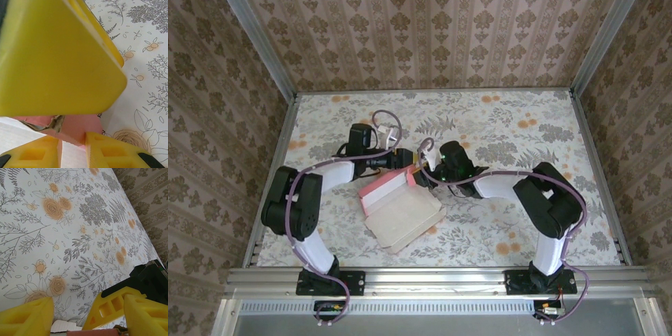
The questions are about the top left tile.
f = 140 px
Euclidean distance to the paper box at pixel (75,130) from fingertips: 1.2 centimetres
